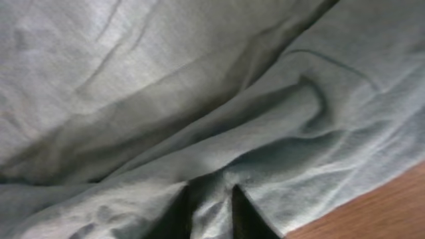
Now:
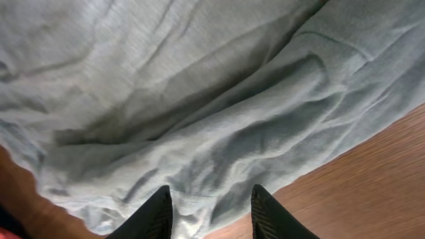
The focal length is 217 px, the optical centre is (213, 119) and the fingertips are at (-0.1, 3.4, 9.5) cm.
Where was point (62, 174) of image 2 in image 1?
out of view
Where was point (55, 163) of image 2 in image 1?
out of view
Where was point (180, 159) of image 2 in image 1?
[129, 208]
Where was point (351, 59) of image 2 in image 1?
[358, 90]
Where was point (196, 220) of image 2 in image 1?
out of view
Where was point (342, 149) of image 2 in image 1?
[340, 200]
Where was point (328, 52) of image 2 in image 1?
[328, 78]
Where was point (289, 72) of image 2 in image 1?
[276, 102]
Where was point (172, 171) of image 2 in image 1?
[119, 223]
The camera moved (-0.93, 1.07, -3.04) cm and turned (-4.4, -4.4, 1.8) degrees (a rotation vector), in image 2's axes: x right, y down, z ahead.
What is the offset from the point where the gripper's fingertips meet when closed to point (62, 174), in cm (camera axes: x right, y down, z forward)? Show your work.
Same point in image 1: out of view, so can't triangulate
Depth by eye: about 14.4 cm
Right of the camera: about -10.2 cm
Down from the camera: about 3.7 cm
From the fingertips = (right, down, depth) - fingertips = (-10.2, 3.7, 14.4) - (-0.1, 3.4, 9.5) = (-10.1, 0.3, 4.9) cm
Between the fingers? no
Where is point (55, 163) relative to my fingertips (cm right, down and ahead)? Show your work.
Same point in image 1: out of view, so can't triangulate
Depth by eye: about 15.1 cm
Right of the camera: about -11.2 cm
Down from the camera: about 3.1 cm
From the fingertips = (right, down, depth) - fingertips = (-11.2, 3.1, 15.1) - (-0.1, 3.4, 9.5) = (-11.1, -0.3, 5.6) cm
Between the fingers? no
